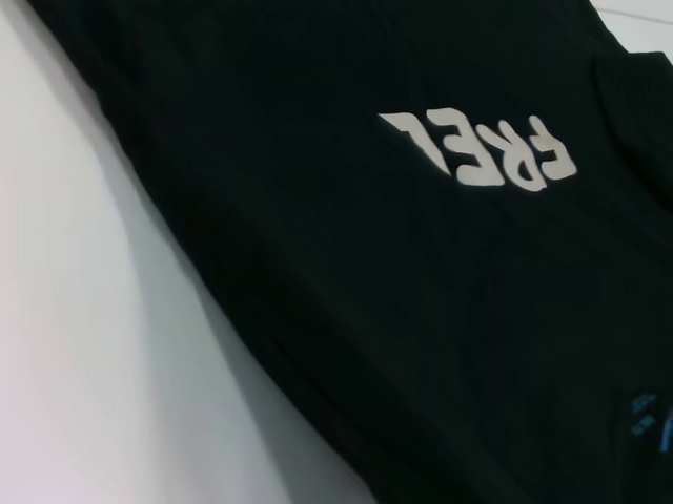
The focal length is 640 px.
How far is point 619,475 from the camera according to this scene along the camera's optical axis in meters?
0.282

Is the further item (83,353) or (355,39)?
(355,39)

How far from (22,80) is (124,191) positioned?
5.4 centimetres

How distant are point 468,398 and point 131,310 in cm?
13.2

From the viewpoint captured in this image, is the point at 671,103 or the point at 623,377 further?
the point at 671,103

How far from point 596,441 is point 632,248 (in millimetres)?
145

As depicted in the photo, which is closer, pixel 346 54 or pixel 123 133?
pixel 123 133

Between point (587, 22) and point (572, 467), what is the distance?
1.282 ft

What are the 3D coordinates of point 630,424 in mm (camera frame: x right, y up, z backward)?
(140, -79, -301)

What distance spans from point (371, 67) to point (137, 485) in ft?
0.781

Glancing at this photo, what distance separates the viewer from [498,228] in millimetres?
324

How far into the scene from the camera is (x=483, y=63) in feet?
1.324

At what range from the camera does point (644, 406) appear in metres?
0.312

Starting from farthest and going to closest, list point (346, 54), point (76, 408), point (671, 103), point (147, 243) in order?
point (671, 103), point (346, 54), point (147, 243), point (76, 408)

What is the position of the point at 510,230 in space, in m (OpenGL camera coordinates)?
(0.093, 0.013, -0.328)

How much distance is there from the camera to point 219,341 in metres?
0.221

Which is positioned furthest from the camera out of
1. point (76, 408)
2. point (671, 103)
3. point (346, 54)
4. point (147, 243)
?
point (671, 103)

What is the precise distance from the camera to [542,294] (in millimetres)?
316

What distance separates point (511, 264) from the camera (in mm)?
315

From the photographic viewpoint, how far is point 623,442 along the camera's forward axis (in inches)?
11.52

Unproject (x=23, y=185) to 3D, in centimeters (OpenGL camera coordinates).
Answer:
(-10.0, 2.3, -21.3)

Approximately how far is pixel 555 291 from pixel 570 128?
146mm

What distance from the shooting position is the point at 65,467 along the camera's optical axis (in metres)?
0.178
